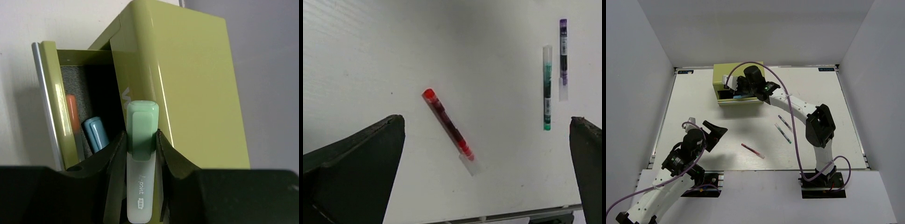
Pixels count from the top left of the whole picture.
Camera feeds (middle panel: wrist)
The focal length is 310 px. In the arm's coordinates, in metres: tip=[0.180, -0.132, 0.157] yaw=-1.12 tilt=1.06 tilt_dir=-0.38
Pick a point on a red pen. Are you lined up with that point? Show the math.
Red pen: pixel (449, 130)
Where the gripper would land, going straight down: (339, 81)
Offset right in the picture ≈ 0.108 m
Offset up in the picture ≈ -0.075 m
Picture right, in the arm's axes = (cos(yaw), sin(yaw)) = (cos(-1.12), sin(-1.12)) = (0.436, -0.900)
Picture up, in the arm's axes = (-sin(yaw), cos(yaw)) = (0.900, 0.436)
Move = offset right * picture right + offset up * picture up = 0.108 * (0.436, -0.900) + (-0.075) * (0.900, 0.436) = (-0.020, -0.130) m
New position = tip + move = (0.180, -0.132) + (-0.020, -0.130) = (0.160, -0.262) m
Distance to move = sqrt((-0.020)^2 + (-0.130)^2) = 0.132 m
Lined up (within 0.02 m)? 0.132 >= 0.02, so no
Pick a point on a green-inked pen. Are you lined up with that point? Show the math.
Green-inked pen: pixel (547, 88)
Where the gripper would land, going straight down: (339, 81)
Offset right in the picture ≈ 0.310 m
Offset up in the picture ≈ -0.068 m
Picture right, in the arm's axes = (cos(yaw), sin(yaw)) = (cos(-1.12), sin(-1.12)) = (0.436, -0.900)
Picture up, in the arm's axes = (-sin(yaw), cos(yaw)) = (0.900, 0.436)
Move = offset right * picture right + offset up * picture up = 0.310 * (0.436, -0.900) + (-0.068) * (0.900, 0.436) = (0.074, -0.309) m
New position = tip + move = (0.180, -0.132) + (0.074, -0.309) = (0.254, -0.441) m
Distance to move = sqrt(0.074^2 + (-0.309)^2) = 0.318 m
Lined up (within 0.02 m)? 0.318 >= 0.02, so no
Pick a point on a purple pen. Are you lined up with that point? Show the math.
Purple pen: pixel (563, 58)
Where the gripper would land, going straight down: (339, 81)
Offset right in the picture ≈ 0.356 m
Offset up in the picture ≈ -0.027 m (measured parallel to the ground, though from here the point appears above the landing spot)
Picture right, in the arm's axes = (cos(yaw), sin(yaw)) = (cos(-1.12), sin(-1.12)) = (0.436, -0.900)
Picture up, in the arm's axes = (-sin(yaw), cos(yaw)) = (0.900, 0.436)
Move = offset right * picture right + offset up * picture up = 0.356 * (0.436, -0.900) + (-0.027) * (0.900, 0.436) = (0.131, -0.332) m
New position = tip + move = (0.180, -0.132) + (0.131, -0.332) = (0.311, -0.464) m
Distance to move = sqrt(0.131^2 + (-0.332)^2) = 0.357 m
Lined up (within 0.02 m)? 0.357 >= 0.02, so no
